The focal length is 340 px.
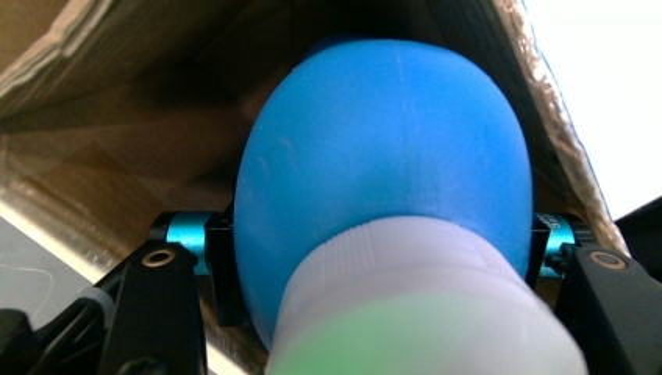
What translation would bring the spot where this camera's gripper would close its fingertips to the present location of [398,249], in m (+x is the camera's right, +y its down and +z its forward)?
(0.002, 0.003, -0.055)

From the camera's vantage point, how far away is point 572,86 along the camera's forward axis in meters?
0.24

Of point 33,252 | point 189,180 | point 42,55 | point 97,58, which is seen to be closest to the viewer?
point 42,55

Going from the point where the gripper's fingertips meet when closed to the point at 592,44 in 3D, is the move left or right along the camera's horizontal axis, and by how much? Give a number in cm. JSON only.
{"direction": "right", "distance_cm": 16.5}

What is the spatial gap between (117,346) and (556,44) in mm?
278

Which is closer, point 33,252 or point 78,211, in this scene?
point 78,211

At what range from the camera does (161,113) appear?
5.08 inches

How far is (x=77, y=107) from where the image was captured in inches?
3.64

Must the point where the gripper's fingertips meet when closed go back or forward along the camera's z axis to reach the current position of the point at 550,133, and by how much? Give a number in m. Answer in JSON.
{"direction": "back", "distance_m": 0.041}

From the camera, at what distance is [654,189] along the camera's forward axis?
27.7 cm

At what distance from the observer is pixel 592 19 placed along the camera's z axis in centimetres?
21.8

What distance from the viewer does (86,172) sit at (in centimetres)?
8.2

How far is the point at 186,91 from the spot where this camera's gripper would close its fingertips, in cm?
10.6

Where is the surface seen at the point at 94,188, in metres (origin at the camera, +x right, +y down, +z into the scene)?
(-0.057, 0.000, 0.082)

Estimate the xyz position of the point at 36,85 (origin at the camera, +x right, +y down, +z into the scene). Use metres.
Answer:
(-0.057, -0.020, 0.065)

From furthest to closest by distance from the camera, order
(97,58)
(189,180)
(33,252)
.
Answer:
(33,252)
(189,180)
(97,58)

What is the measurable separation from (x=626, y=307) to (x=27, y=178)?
0.391 ft

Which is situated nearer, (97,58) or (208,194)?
(97,58)

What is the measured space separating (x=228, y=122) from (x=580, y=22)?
0.23 meters

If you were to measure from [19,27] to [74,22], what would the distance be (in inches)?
2.57

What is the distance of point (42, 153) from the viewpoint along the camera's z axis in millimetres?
75

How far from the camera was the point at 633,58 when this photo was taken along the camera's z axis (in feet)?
0.76

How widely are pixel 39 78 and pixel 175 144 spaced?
62mm

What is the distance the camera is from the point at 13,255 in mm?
272

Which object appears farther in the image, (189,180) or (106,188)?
(189,180)

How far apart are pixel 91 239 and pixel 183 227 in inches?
0.74

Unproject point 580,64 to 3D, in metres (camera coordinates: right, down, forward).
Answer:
(0.171, -0.084, 0.230)
